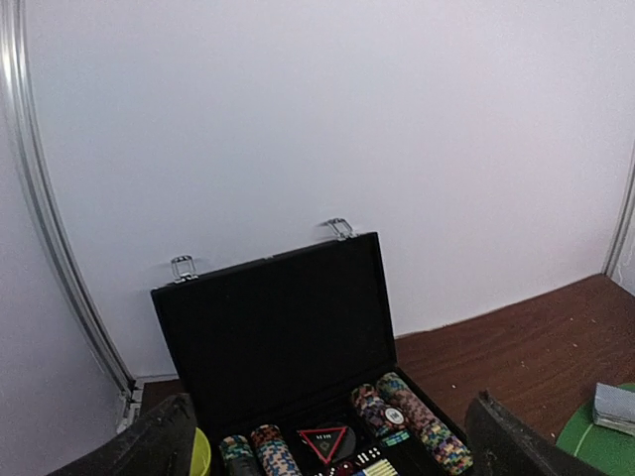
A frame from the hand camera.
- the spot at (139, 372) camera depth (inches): 19.7
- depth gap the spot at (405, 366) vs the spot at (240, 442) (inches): 6.2
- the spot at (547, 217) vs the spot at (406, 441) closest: spot at (406, 441)
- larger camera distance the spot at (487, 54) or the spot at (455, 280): spot at (455, 280)
